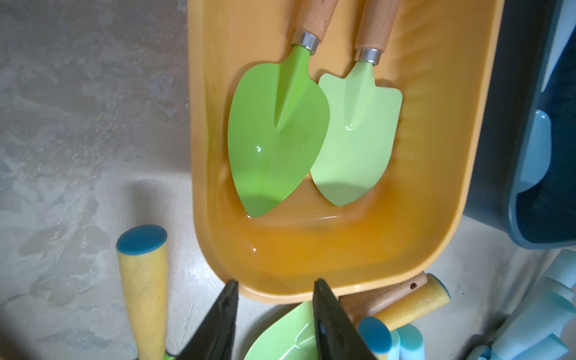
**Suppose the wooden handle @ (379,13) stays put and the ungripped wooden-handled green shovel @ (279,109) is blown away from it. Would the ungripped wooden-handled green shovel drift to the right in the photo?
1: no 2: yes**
1

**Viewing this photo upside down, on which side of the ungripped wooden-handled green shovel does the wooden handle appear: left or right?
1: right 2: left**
2

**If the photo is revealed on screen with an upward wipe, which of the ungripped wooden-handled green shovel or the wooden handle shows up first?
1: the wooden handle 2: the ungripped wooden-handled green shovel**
2

